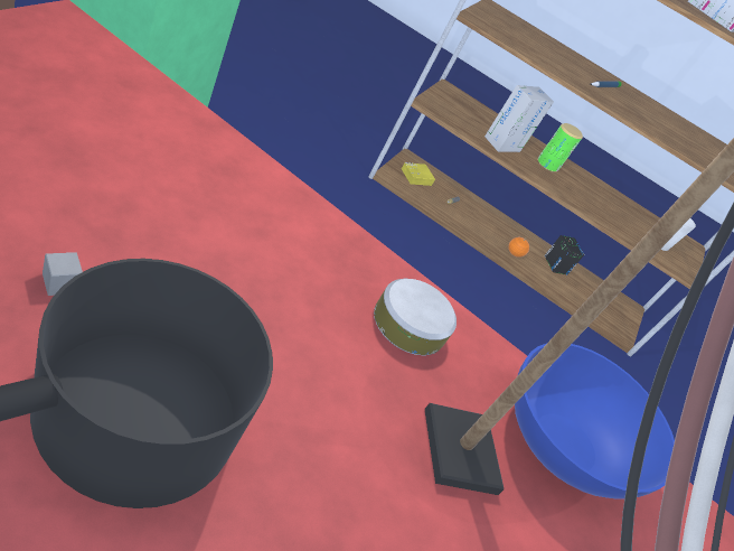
Question: 1000 mm: is the can at <414, 316> farther than that from the camera?
a) No b) Yes
Answer: a

Question: What distance separates the block at <59, 270> from the camera?
a) 1287 mm b) 607 mm
Answer: b

Question: Pick the nearer of the pot at <123, 373> and the spot at <613, 541>.
a) the pot at <123, 373> b) the spot at <613, 541>
Answer: a

Question: Can you tell how far the bowl at <592, 425> is from the camera?
a) 1330 mm b) 2259 mm c) 3836 mm d) 783 mm
Answer: d

Question: Please compare the spot at <236, 427> and the spot at <434, 253> and say which is nearer to the camera.
a) the spot at <434, 253> b) the spot at <236, 427>
Answer: b

